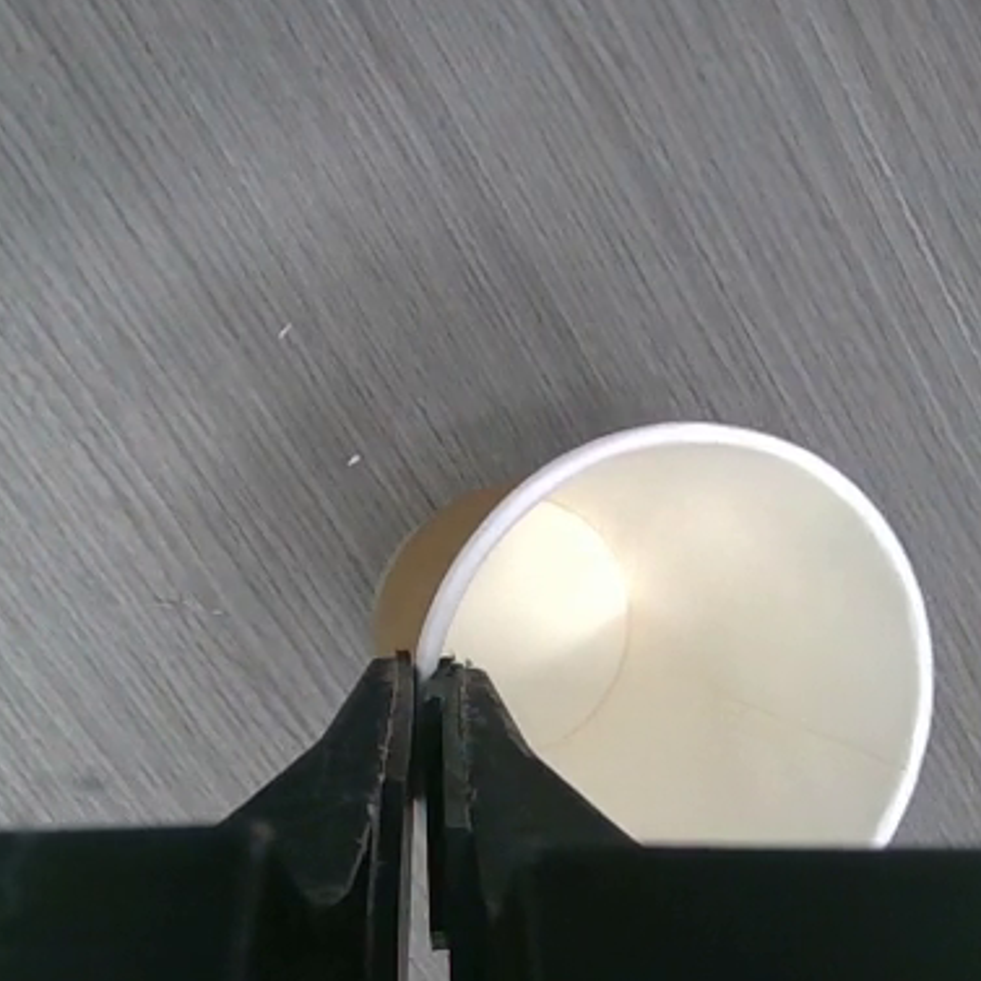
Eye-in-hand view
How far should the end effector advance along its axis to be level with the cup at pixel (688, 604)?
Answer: 1.8 inches
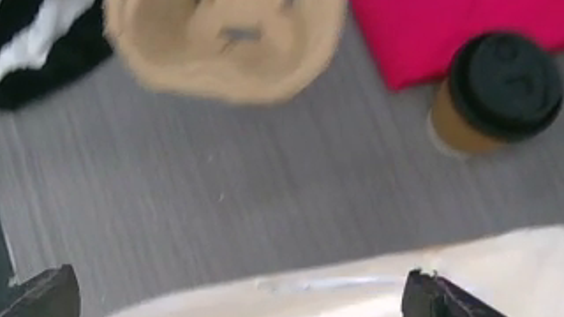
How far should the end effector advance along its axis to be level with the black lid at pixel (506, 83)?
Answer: 12.3 inches
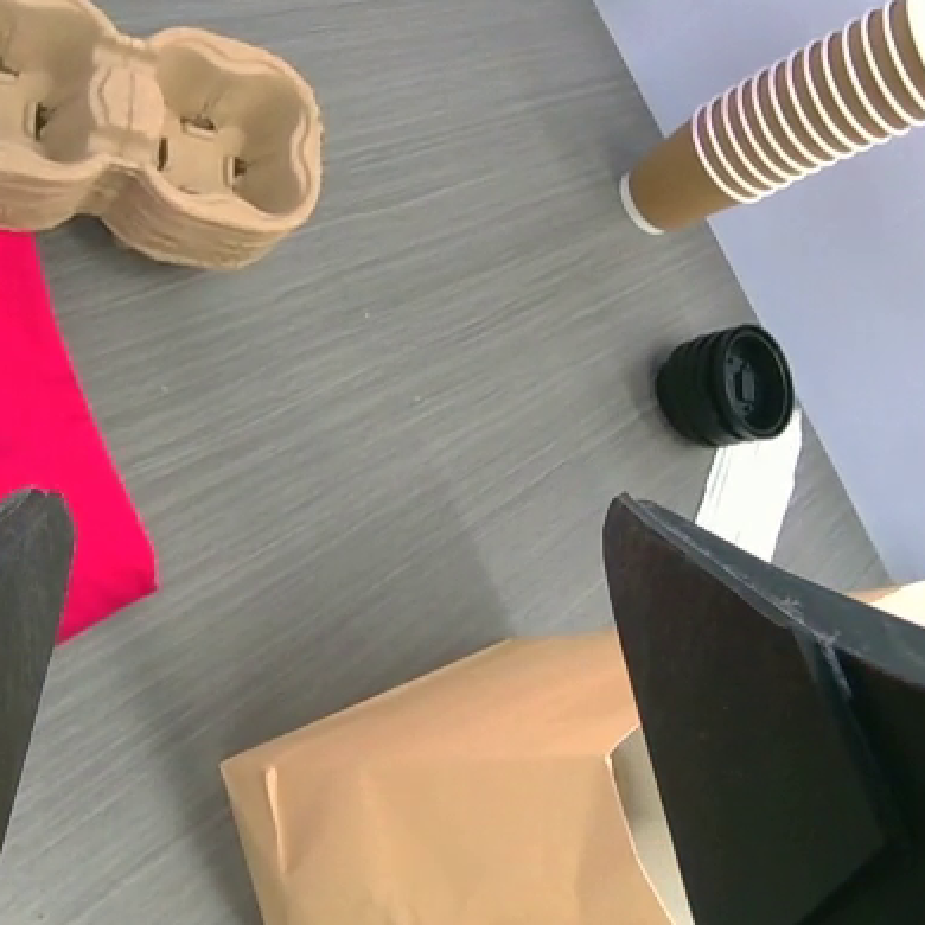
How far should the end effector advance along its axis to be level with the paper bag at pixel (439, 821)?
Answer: 0.5 inches
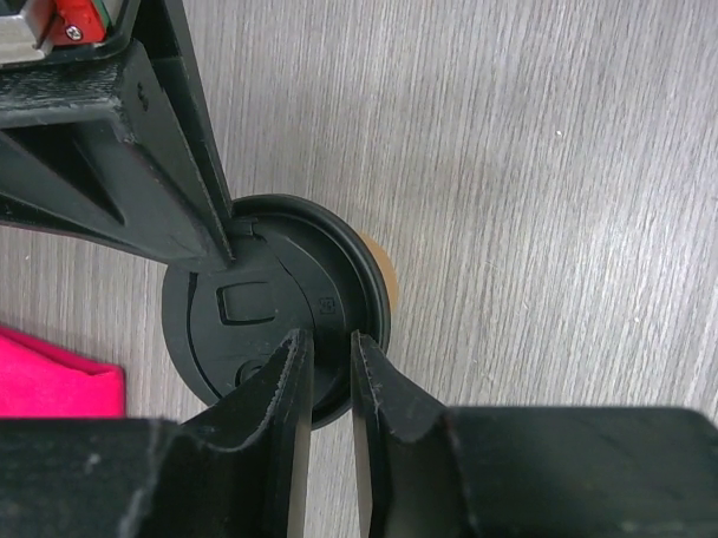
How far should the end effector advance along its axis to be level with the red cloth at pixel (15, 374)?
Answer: 2.8 inches
